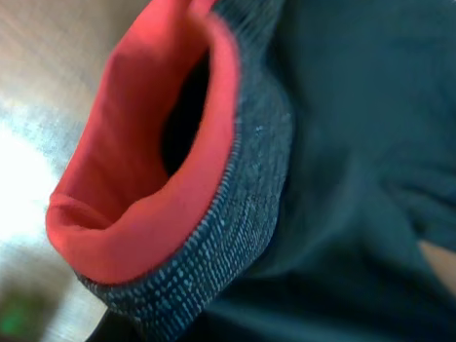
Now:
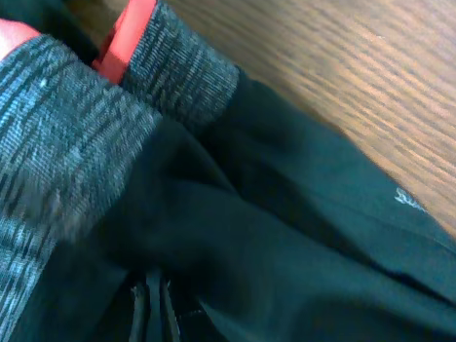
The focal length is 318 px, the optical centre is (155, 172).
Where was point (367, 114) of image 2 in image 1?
out of view
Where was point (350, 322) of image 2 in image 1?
[409, 41]
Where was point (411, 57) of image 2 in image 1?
out of view
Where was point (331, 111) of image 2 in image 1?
out of view
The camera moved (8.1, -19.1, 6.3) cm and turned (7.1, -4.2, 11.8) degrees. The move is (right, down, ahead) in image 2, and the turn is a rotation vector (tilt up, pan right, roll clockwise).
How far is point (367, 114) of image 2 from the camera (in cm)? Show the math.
Same point in image 1: out of view, so can't triangulate
Estimated depth ≈ 16.3 cm
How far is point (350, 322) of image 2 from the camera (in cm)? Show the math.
Same point in image 1: (409, 41)
Lens distortion: small
Without the rotation = (409, 41) rotated by (-7.1, 4.2, -11.8) degrees = (405, 28)
Disparity in y = 28 − 322 = -294 px
Pixels from centre = 28 − 172 = -144 px
Depth = (focal length × move down − pixels from centre × move ahead) / disparity = (318 × (-19.1) − (-144) × 6.3) / (-294) = (-6073.8 − (-907.2)) / (-294) = -5166.6 / (-294) = 17.6 cm
